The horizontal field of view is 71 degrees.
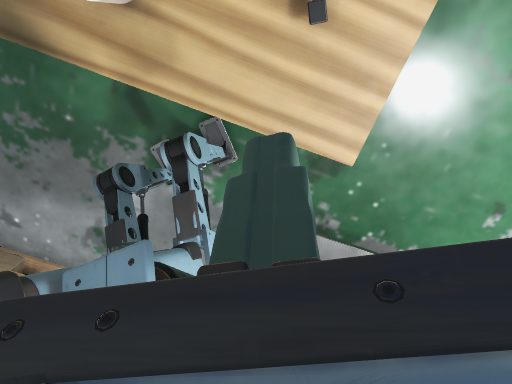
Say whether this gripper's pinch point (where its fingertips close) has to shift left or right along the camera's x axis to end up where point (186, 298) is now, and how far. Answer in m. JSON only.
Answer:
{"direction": "left", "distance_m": 0.020}

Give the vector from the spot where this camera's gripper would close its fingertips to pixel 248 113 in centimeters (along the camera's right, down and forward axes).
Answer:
(-2.0, -11.8, 45.3)

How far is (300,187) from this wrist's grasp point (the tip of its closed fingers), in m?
0.046

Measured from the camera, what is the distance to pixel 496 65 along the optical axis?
1.270 meters

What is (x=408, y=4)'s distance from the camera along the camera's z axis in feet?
1.723

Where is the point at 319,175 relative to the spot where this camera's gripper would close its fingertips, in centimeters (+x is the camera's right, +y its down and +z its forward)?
(25.7, -5.3, 132.9)

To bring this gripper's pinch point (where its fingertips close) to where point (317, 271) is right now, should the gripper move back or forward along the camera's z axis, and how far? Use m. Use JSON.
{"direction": "back", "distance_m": 0.088}

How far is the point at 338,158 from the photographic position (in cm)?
63.0

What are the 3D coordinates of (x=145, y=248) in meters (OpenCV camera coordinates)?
(-0.105, 0.054, 0.337)

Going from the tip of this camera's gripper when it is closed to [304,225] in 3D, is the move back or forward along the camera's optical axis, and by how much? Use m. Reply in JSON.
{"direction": "back", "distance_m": 0.058}

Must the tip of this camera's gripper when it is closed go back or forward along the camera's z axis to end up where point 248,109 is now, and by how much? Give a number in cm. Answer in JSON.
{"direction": "forward", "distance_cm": 45.0}

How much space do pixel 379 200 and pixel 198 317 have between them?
1549 millimetres

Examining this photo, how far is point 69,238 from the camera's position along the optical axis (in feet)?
5.503

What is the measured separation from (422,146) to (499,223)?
1.696 feet

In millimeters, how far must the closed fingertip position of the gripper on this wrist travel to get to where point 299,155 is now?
1314

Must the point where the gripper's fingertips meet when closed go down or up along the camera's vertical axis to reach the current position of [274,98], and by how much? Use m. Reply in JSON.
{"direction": "up", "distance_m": 0.140}

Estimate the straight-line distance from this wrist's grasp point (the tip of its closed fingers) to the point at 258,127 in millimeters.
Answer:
472

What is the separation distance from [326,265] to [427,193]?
159.0 centimetres

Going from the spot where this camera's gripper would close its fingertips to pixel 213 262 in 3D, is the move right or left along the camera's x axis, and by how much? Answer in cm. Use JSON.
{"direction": "left", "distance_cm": 1.8}

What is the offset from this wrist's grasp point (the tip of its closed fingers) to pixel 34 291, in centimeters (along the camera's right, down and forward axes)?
(-23.0, 11.6, 20.6)
